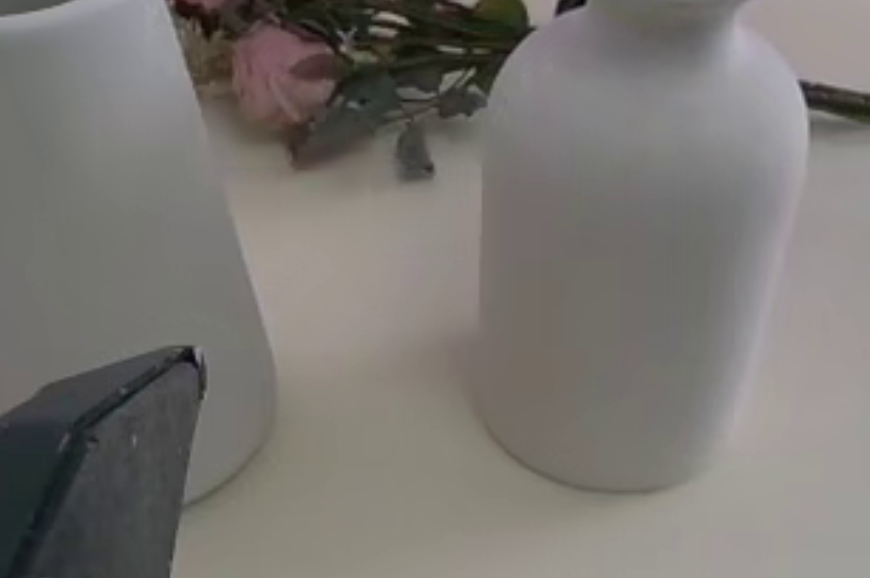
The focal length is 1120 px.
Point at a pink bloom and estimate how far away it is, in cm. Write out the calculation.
Location: (281, 75)
Opposite edges: (234, 62), (329, 98)
Span in the image = sqrt((329 - 234)^2 + (98 - 62)^2) = 102 px
Actual span: about 4.0 cm
Distance = focal length * actual span / span in the image = 1120 * 4.0 / 102 = 43.9 cm
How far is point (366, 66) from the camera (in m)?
0.431
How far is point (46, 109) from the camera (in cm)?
22.2
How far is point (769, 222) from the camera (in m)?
0.255
